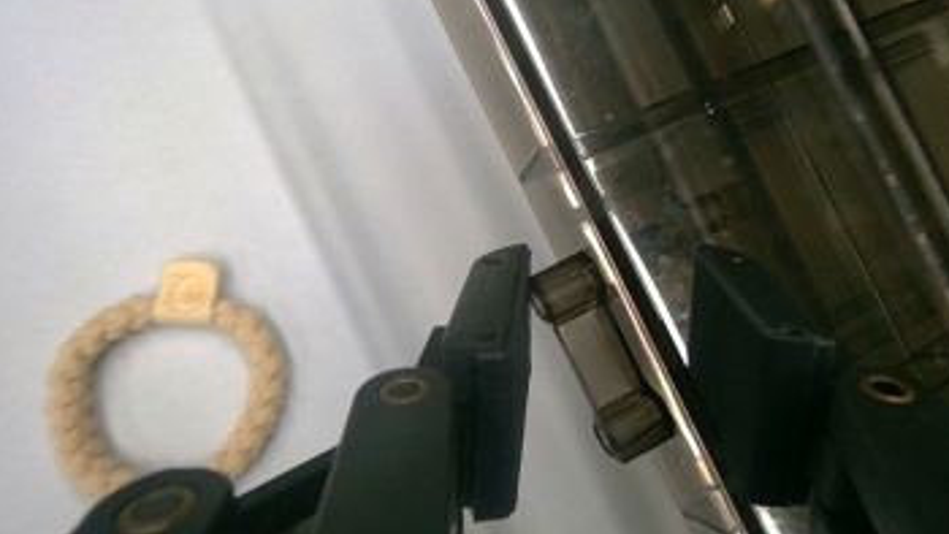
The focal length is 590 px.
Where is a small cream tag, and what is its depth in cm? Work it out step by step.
Location: (191, 277)
Edges: (185, 261), (185, 323)
Apparent size = 323 - 261 = 62 px
Actual size ≈ 1.7 cm
Distance from the camera = focal length * actual size / apparent size = 590 * 1.7 / 62 = 16.2 cm
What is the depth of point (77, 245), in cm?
15.8
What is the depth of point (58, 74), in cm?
16.5
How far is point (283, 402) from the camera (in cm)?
16.3
